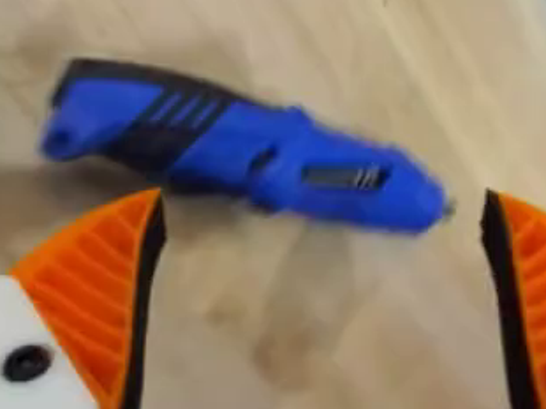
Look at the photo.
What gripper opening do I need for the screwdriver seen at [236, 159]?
4.6 cm
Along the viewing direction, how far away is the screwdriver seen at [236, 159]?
29.3 cm
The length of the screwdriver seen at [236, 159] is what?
20.6 cm
